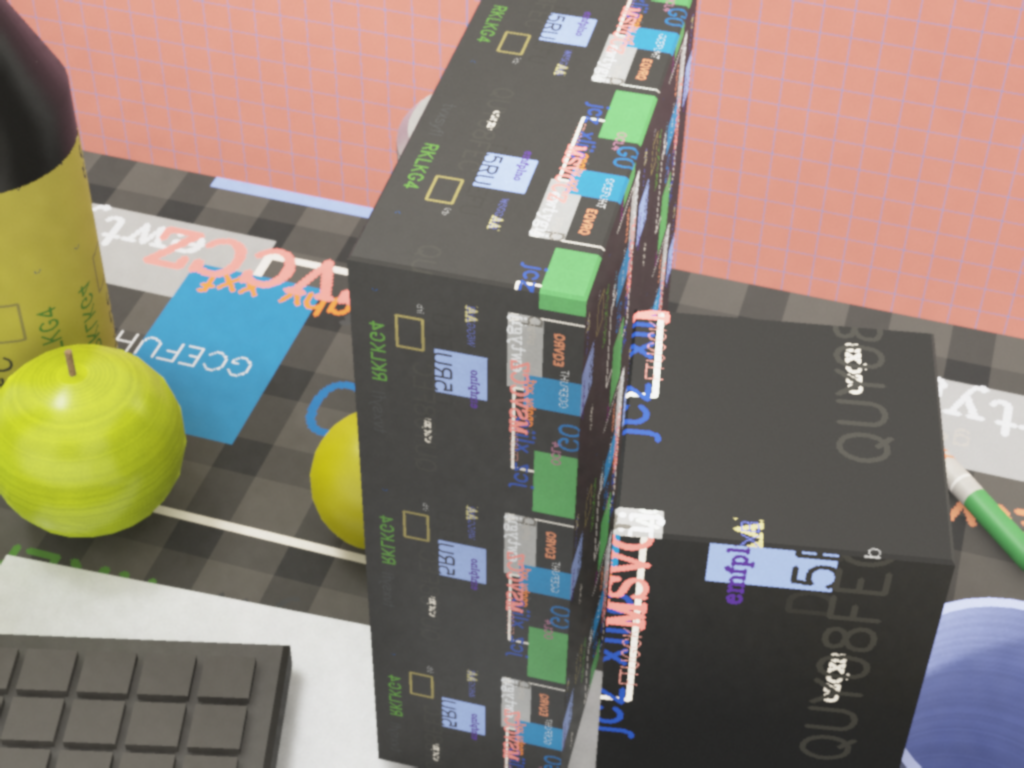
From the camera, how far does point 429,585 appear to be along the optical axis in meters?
0.499

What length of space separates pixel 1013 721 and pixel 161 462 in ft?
0.939

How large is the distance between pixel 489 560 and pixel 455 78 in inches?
5.12

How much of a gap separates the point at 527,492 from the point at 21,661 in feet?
0.665

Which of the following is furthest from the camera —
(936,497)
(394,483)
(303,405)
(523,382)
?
(303,405)

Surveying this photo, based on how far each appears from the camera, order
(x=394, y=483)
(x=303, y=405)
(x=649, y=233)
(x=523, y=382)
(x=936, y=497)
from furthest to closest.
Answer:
(x=303, y=405)
(x=649, y=233)
(x=394, y=483)
(x=523, y=382)
(x=936, y=497)

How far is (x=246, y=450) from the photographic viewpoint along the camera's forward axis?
664 millimetres

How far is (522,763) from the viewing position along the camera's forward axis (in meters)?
0.545

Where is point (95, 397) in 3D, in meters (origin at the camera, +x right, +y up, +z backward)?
(-0.138, -0.004, -0.594)

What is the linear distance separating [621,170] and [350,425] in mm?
188

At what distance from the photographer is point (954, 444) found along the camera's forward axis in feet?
2.204

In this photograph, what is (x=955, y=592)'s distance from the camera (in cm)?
61.9

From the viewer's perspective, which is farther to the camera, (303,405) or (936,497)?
(303,405)

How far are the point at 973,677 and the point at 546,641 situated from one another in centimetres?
12.1

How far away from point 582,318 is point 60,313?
27.0cm

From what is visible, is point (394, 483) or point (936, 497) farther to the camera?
point (394, 483)

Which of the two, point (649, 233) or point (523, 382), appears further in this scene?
point (649, 233)

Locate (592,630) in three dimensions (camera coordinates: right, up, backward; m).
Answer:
(0.025, -0.077, -0.559)

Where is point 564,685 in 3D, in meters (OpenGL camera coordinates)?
(0.015, -0.086, -0.514)

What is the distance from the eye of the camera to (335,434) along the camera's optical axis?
0.608 m

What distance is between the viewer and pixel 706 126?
910mm

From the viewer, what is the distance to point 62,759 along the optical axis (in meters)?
0.542

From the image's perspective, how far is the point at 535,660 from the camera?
0.510 meters
